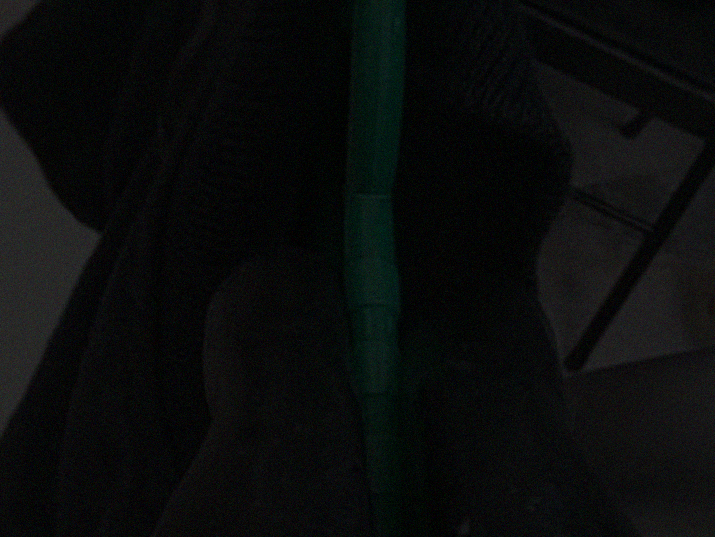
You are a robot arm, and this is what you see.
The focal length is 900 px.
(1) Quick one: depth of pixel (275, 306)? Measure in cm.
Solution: 8.3 centimetres.
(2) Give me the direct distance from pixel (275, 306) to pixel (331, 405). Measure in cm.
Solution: 1.6 centimetres.
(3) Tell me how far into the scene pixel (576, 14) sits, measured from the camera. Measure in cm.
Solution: 78.5 centimetres.
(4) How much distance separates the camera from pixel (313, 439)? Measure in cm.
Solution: 6.5 centimetres.
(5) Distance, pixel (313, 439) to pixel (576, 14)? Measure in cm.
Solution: 77.8 centimetres.
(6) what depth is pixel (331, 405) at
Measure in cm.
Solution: 7.0 centimetres.
